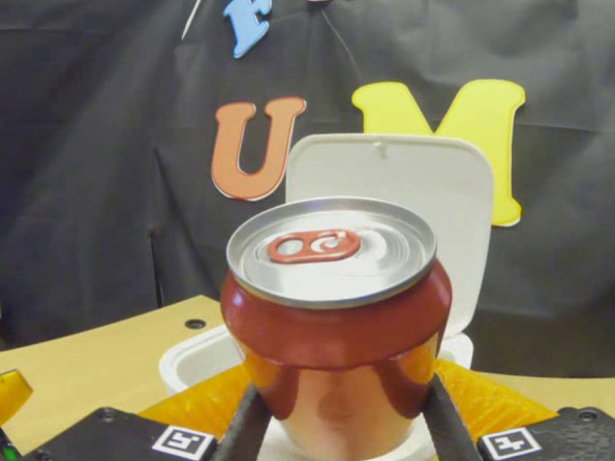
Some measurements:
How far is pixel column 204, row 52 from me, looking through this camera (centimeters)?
97.2

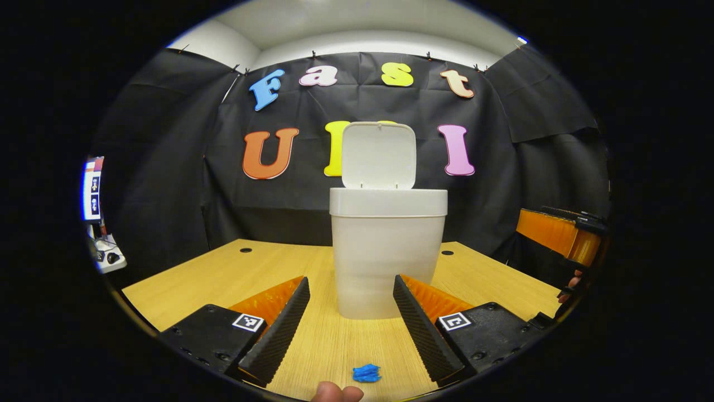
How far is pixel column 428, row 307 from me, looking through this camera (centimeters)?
9.0

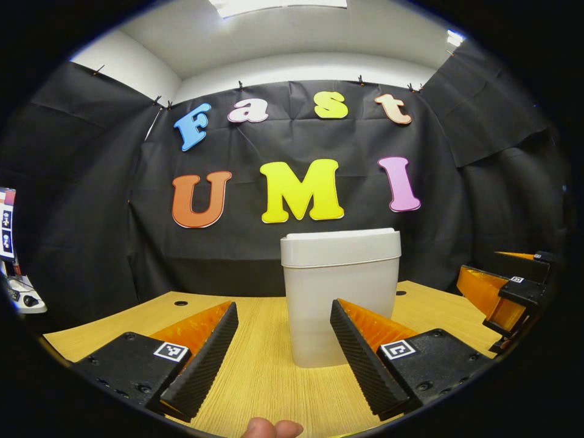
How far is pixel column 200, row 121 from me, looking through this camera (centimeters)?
83.3

